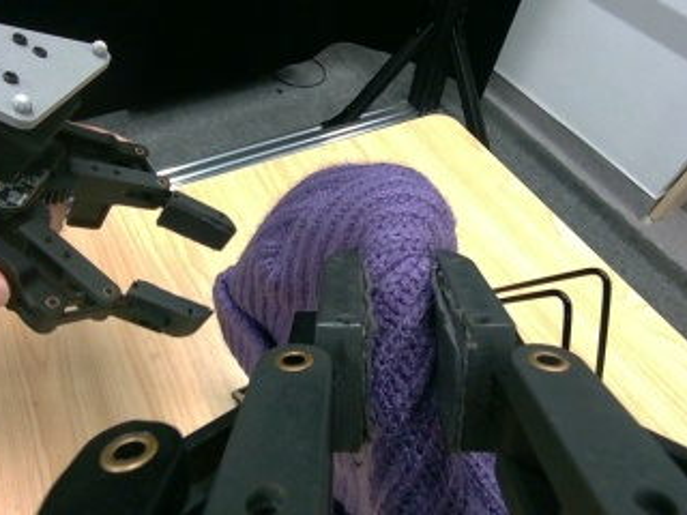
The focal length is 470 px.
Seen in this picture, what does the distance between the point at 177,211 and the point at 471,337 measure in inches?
8.61

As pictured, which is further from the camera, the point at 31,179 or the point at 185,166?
the point at 185,166

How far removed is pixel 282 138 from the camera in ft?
4.803

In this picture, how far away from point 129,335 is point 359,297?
12.70 inches

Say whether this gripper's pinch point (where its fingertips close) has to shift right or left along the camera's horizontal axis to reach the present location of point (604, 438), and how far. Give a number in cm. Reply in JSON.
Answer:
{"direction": "right", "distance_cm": 1.9}

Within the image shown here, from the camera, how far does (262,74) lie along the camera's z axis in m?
1.605

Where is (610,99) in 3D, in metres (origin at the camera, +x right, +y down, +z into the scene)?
(0.762, -0.450, 1.302)

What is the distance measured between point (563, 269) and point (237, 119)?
1.312 m

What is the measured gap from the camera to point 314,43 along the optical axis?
5.279ft

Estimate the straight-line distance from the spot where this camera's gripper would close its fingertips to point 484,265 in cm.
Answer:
33.6

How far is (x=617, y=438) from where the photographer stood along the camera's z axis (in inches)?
2.11

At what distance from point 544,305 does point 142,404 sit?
0.331 metres

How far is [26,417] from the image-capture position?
1.034 ft

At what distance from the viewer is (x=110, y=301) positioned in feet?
0.659

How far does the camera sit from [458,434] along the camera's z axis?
79mm

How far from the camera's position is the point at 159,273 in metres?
0.395

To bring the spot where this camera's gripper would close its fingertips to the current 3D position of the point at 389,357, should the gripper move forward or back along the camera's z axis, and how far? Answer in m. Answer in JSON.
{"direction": "back", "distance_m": 0.023}

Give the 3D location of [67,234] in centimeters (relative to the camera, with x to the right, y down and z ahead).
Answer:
(-24.0, -2.0, 41.0)

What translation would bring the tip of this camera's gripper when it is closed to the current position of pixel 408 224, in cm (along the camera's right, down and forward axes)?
(0.5, -1.7, 0.9)

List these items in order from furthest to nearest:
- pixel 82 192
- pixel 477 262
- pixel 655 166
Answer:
1. pixel 655 166
2. pixel 477 262
3. pixel 82 192

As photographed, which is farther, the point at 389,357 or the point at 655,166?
the point at 655,166

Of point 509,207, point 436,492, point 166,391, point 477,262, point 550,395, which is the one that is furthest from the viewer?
point 509,207

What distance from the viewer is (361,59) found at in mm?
1797

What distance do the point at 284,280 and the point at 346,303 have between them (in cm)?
7.4

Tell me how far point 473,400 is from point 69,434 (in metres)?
0.323

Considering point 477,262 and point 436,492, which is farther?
point 477,262

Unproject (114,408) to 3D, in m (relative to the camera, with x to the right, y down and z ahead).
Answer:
(-0.158, 0.105, 0.323)
